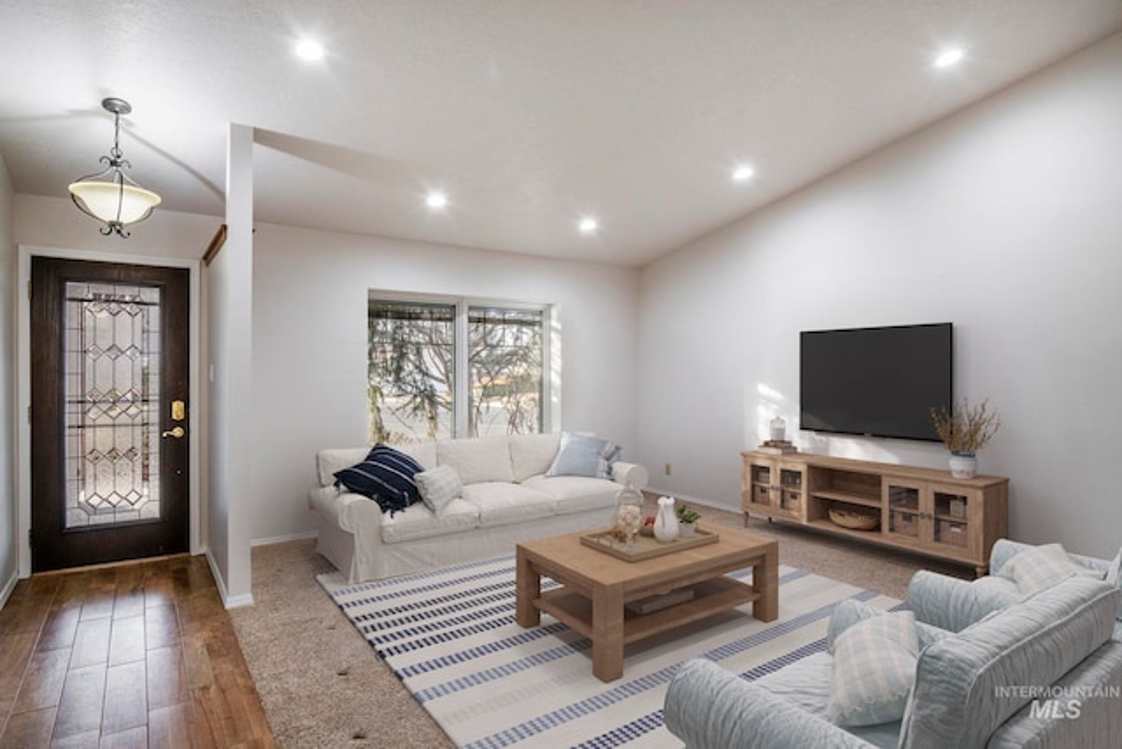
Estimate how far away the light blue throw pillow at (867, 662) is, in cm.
152.8
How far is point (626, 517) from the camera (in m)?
3.146
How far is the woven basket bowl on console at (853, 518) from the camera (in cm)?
448.0
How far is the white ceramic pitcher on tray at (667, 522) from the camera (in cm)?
314.6
